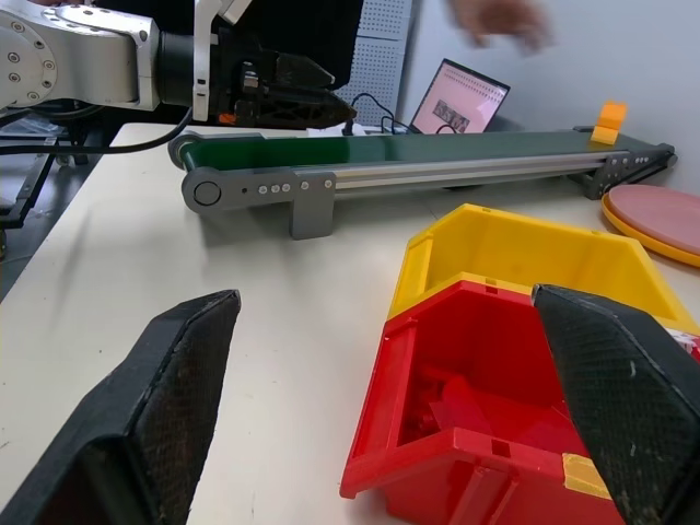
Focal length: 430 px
(1) Between the surface at 386,464 and the surface at 206,391, how far is it? No need to be exact. Say it as you would aloud.
Solution: One hundred eleven millimetres.
(2) Would you say the surface at 279,273 lies more than 200 millimetres from where the camera is? (yes/no)
Solution: Yes.
(3) Tell me which of the surface at 345,353 and the surface at 335,453 sits nearer to the lens.
Solution: The surface at 335,453.
